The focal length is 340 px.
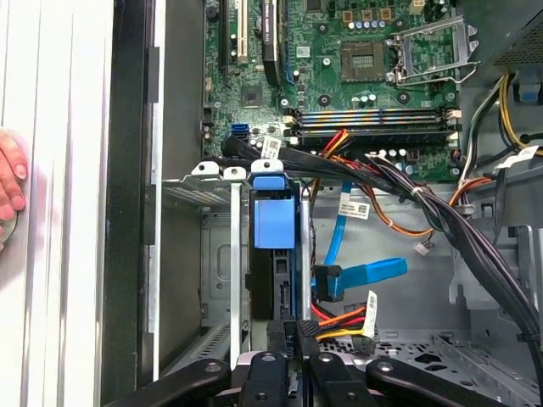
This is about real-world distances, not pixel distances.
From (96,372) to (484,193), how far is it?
1.311ft

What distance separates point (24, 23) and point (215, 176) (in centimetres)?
37.4

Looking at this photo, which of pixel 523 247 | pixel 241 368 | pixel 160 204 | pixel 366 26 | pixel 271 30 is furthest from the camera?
pixel 366 26

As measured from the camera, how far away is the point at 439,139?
11.71 inches

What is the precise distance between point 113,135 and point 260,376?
13.9 centimetres

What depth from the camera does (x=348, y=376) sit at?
100 millimetres

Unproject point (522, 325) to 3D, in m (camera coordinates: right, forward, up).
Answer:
(0.143, 0.188, -0.067)

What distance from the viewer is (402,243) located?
32.4 centimetres

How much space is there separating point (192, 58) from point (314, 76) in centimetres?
11.7

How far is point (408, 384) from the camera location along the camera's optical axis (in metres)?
0.095

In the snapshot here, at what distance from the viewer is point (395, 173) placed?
256 millimetres

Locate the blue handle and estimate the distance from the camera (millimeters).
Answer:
[274, 223], 179 millimeters

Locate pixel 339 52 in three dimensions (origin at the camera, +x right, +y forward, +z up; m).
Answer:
(0.069, 0.329, 0.151)

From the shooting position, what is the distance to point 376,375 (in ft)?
0.333

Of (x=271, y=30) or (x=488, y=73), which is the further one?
(x=488, y=73)

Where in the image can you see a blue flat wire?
[366,274]

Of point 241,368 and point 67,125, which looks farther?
point 67,125

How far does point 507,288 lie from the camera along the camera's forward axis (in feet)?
0.634

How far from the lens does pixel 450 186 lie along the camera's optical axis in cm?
31.3
